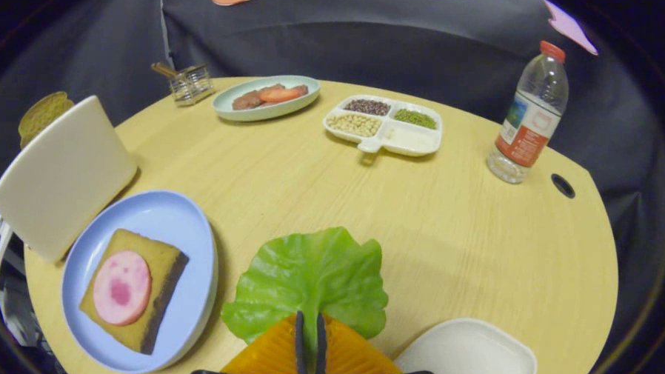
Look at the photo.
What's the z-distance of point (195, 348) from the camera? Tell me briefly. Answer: Roughly 11.6 cm.
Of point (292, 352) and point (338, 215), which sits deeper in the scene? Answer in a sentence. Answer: Point (338, 215) is farther.
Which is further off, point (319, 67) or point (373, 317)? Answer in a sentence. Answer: It's point (319, 67).
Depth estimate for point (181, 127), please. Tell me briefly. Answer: 40.6 cm.
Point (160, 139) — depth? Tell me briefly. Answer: Close to 38.0 cm.
